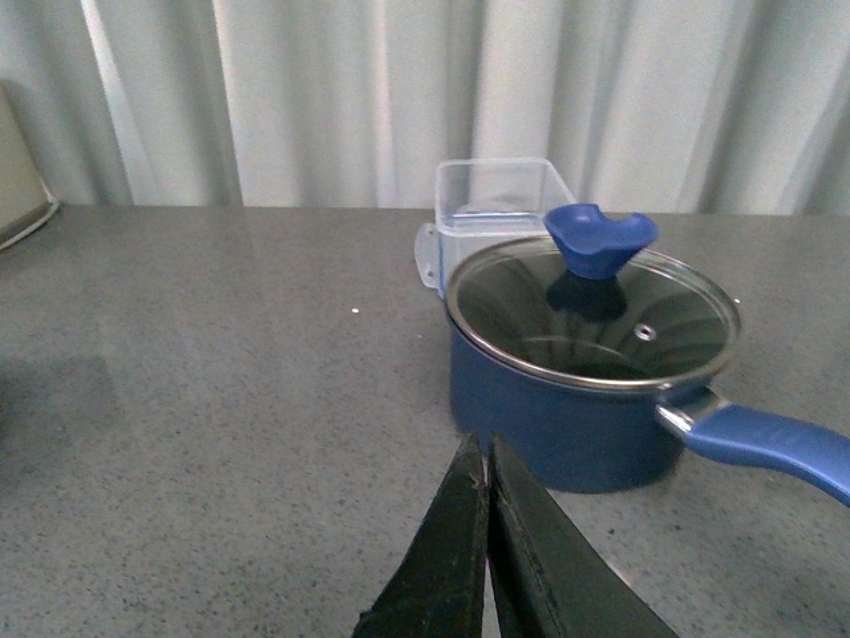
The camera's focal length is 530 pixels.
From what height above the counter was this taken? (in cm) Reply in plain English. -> The camera is 25.0 centimeters above the counter.
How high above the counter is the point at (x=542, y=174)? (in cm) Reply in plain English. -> The point at (x=542, y=174) is 5.8 centimeters above the counter.
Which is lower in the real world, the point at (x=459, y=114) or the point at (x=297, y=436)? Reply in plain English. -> The one that's lower is the point at (x=297, y=436).
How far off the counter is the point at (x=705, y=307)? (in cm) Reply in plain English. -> The point at (x=705, y=307) is 9.4 centimeters above the counter.
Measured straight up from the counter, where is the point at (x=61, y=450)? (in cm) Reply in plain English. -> Measured up from the counter, the point at (x=61, y=450) is at 0.0 centimeters.
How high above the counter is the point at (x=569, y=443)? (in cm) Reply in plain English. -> Relative to the counter, the height of the point at (x=569, y=443) is 4.5 centimeters.
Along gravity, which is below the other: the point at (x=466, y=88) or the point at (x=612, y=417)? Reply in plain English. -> Of the point at (x=466, y=88) and the point at (x=612, y=417), the point at (x=612, y=417) is lower.
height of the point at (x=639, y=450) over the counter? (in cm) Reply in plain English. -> Relative to the counter, the height of the point at (x=639, y=450) is 4.2 centimeters.
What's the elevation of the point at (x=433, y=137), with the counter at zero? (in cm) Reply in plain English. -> The point at (x=433, y=137) is 9.6 centimeters above the counter.
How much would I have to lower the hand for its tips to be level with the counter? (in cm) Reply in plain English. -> The fingertips are 17.7 centimeters off the counter.
